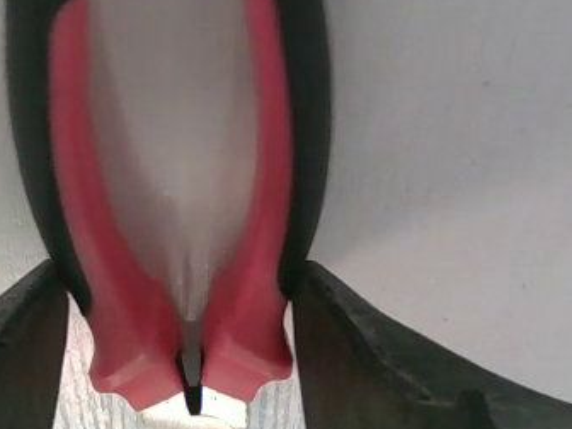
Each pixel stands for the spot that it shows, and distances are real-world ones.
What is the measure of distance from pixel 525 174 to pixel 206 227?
0.07 metres

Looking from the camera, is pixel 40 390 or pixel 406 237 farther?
pixel 406 237

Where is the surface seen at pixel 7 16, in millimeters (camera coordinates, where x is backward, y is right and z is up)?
(-115, -51, 37)

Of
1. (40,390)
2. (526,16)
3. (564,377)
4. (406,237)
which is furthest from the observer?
(564,377)

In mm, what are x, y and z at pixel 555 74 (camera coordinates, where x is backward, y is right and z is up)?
(-145, 55, 29)

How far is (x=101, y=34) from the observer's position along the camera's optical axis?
4.87 inches

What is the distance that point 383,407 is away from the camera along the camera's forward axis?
87mm

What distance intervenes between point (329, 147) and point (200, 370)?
0.185 feet

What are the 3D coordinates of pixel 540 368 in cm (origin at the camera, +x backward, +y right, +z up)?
(-18.4, 6.5, -4.0)

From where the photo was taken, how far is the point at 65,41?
11.6 cm

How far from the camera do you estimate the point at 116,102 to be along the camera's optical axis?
13.0 cm

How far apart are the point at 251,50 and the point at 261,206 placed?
3.1cm

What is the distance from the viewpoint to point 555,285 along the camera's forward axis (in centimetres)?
17.1

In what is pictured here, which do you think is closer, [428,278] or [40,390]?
[40,390]

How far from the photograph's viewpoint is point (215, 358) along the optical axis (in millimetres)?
140

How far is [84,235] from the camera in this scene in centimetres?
12.5

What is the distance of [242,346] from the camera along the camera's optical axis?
0.14 m

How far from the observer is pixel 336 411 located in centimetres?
11.1

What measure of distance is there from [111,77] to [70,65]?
0.037ft

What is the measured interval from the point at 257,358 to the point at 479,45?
7.8 centimetres

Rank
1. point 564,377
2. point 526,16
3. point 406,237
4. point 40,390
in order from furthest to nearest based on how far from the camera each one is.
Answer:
point 564,377 → point 406,237 → point 526,16 → point 40,390

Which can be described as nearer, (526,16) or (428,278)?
(526,16)
